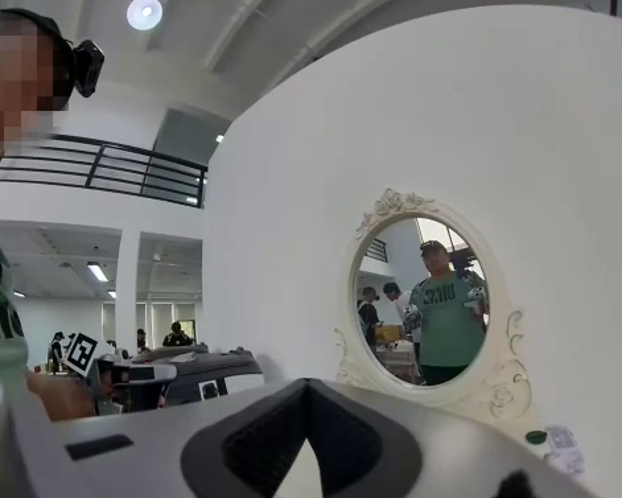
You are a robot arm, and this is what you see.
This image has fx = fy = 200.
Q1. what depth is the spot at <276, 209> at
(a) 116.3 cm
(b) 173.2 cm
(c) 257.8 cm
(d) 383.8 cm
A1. a

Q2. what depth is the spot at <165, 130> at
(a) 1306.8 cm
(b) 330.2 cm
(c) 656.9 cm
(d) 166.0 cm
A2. b

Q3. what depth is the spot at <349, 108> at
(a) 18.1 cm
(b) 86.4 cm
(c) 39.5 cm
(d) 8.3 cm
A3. b

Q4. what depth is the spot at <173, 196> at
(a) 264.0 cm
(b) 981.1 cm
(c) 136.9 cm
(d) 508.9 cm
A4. a

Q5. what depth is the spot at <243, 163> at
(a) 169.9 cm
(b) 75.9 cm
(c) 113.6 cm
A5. a

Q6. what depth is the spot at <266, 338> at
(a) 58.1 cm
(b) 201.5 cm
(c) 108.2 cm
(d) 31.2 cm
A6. c

